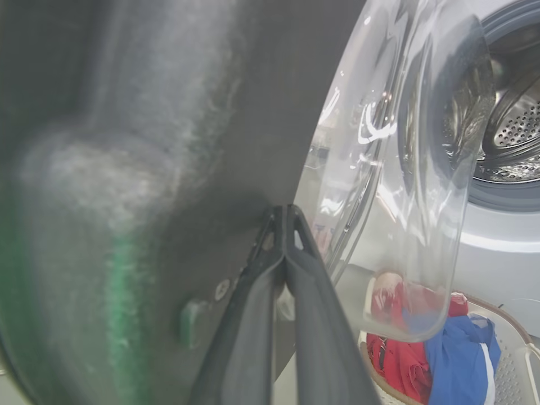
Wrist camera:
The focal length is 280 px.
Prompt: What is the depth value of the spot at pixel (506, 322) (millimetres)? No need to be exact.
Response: 479

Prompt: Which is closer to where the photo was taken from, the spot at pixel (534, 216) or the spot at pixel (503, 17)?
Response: spot at pixel (503, 17)

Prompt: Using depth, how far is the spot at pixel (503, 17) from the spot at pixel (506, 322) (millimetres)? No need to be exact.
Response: 522

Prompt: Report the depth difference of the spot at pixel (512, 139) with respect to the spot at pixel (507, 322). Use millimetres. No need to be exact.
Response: 223

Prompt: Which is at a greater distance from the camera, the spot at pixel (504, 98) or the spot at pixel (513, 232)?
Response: spot at pixel (504, 98)

